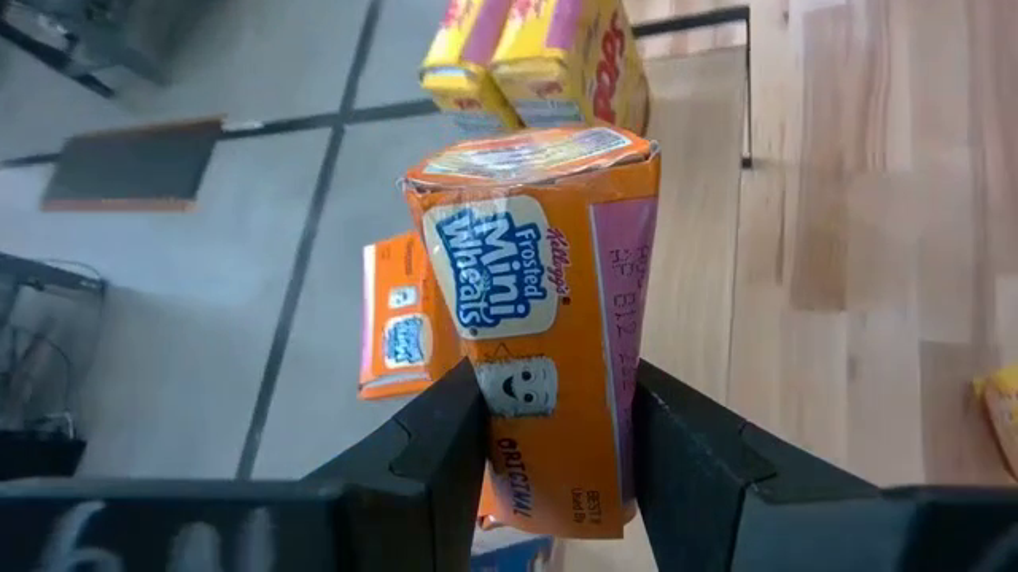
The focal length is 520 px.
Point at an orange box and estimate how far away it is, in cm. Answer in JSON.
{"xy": [532, 200], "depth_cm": 7.2}
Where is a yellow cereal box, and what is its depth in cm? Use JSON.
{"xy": [567, 65], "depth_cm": 23.3}
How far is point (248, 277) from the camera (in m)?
2.037
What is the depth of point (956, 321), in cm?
35.9
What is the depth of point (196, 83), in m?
2.694
